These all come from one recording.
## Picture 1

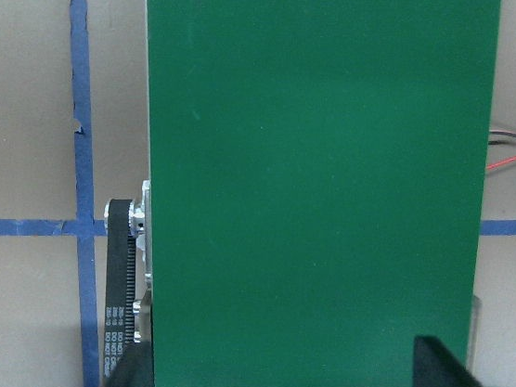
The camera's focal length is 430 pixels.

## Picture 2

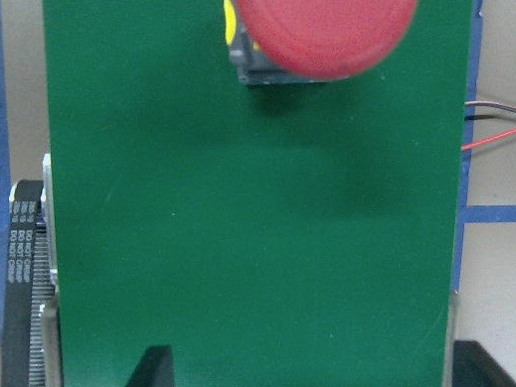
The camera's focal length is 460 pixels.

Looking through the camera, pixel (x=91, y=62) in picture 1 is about 24.4 centimeters away.
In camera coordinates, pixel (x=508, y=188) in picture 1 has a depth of 27.7 centimeters.
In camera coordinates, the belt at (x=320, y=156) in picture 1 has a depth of 19.0 centimeters.
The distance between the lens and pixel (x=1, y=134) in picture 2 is 23.0 centimeters.
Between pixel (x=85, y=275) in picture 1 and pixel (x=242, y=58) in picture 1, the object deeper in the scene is pixel (x=85, y=275) in picture 1.
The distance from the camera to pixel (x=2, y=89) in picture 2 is 22.7 centimeters.
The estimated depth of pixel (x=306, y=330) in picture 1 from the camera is 20.2 centimeters.
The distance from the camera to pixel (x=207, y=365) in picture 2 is 18.1 centimeters.
